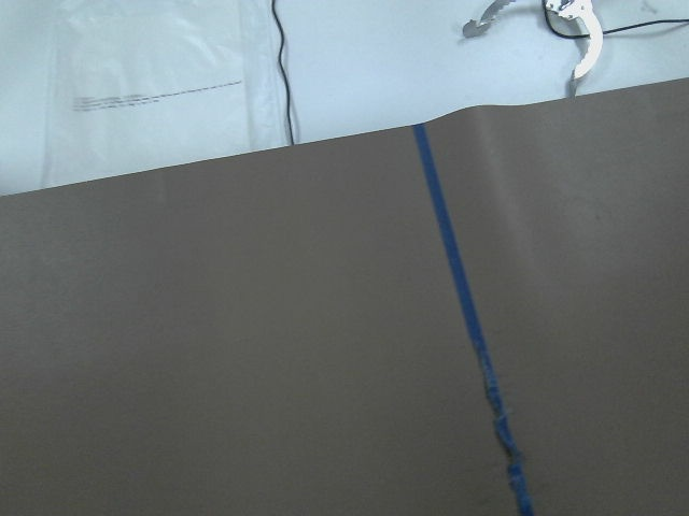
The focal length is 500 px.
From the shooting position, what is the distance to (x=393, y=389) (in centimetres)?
37.2

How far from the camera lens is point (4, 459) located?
0.376m

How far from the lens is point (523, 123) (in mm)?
435

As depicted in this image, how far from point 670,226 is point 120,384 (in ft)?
1.478

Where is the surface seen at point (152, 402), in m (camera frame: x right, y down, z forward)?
(-0.147, 0.108, 0.382)

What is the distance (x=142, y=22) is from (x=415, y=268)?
19.87 inches

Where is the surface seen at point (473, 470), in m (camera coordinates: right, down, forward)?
(0.090, 0.147, 0.351)

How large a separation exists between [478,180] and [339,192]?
11.7 centimetres

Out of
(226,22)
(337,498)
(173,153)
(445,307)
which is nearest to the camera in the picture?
(337,498)

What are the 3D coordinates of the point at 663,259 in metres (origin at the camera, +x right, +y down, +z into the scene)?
(0.248, -0.001, 0.389)

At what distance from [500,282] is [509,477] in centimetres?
14.2

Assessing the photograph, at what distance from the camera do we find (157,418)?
1.239 ft

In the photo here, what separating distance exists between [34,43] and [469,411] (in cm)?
68.7

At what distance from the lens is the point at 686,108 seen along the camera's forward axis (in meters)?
0.430

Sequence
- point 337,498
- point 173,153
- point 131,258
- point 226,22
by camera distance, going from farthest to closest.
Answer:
point 226,22 → point 173,153 → point 131,258 → point 337,498

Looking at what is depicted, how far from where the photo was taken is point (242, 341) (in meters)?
0.392

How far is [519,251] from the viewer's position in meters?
0.399

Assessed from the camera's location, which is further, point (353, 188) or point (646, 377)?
point (353, 188)

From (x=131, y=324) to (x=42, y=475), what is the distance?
12.6 cm

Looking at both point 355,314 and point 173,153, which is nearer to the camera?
point 355,314

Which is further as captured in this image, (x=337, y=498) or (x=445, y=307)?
(x=445, y=307)

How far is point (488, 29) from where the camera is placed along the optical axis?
0.601 meters

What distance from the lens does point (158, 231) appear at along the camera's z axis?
0.427m
